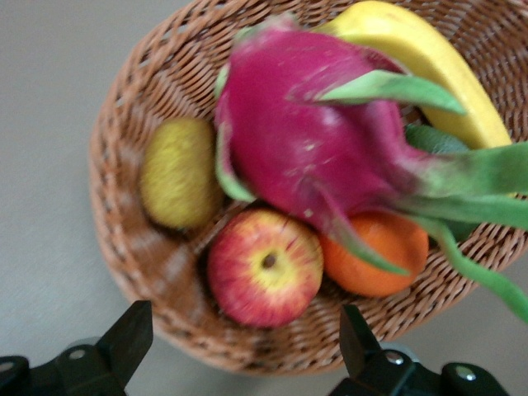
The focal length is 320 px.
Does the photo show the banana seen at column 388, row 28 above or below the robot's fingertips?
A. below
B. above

B

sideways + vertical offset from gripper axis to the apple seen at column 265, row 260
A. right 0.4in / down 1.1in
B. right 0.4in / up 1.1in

B

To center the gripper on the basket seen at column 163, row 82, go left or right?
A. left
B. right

A

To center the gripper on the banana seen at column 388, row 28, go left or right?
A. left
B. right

B

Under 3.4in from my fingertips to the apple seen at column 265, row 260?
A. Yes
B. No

A

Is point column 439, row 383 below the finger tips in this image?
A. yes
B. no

A

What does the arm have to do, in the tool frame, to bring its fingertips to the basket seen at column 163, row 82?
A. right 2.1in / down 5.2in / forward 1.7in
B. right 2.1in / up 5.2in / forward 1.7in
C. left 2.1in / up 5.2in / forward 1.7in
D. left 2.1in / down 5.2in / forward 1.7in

C

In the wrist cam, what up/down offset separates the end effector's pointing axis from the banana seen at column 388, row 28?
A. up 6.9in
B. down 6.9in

A

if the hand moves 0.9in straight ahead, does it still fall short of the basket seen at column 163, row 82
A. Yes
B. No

A

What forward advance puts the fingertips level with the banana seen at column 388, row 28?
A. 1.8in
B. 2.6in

B

